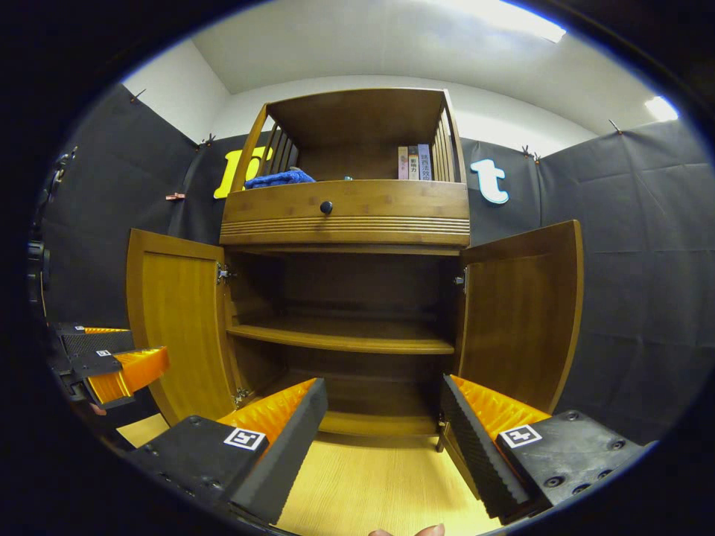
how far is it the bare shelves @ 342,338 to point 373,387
0.388 m

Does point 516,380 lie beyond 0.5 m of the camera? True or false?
false

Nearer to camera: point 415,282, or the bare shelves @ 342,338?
the bare shelves @ 342,338

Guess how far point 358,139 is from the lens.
0.821 m

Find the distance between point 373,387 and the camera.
0.766 m

